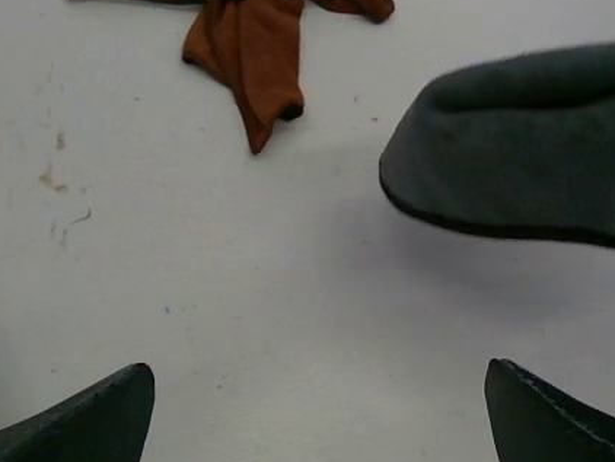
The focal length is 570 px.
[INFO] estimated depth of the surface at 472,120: 287 millimeters
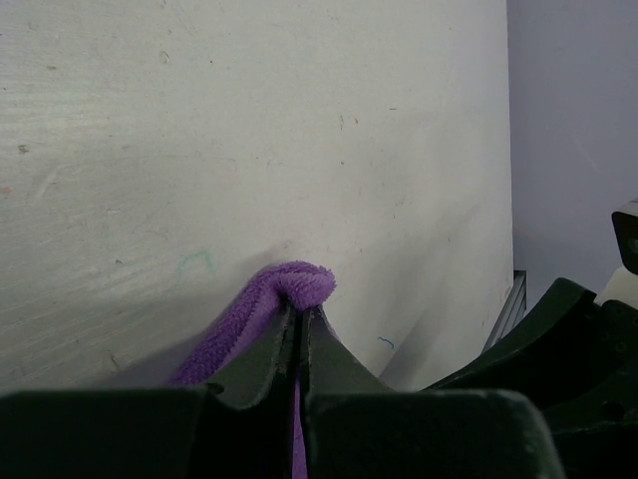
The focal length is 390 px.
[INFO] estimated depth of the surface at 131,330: 108 millimeters
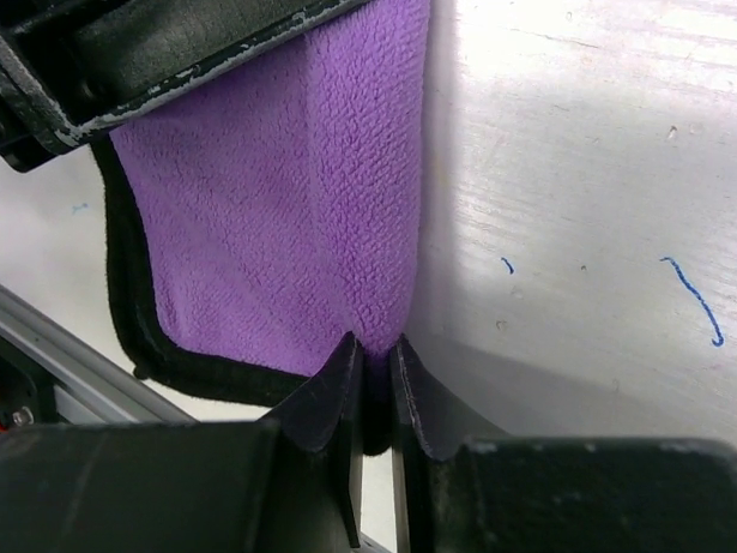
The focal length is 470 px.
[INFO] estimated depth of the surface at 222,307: 181 millimeters
